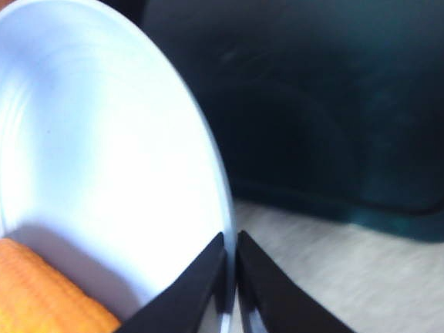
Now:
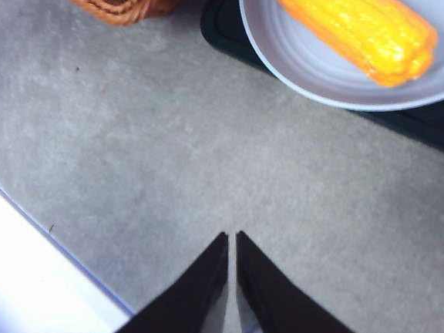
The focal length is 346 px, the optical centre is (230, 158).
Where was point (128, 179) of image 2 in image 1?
hidden
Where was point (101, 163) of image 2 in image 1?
hidden
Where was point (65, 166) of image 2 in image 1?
hidden
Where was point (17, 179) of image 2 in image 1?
out of view
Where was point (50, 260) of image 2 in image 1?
out of view
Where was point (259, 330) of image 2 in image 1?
on the gripper
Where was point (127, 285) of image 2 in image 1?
out of view
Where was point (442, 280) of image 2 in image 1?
out of view
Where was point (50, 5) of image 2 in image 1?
out of view
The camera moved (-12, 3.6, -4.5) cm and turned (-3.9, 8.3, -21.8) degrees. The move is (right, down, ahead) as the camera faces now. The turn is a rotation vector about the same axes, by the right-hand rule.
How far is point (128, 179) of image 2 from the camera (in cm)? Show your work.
In image 1: hidden, so can't triangulate
Depth ≈ 31.0 cm
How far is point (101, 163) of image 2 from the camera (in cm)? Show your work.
In image 1: hidden, so can't triangulate
Depth ≈ 32.3 cm
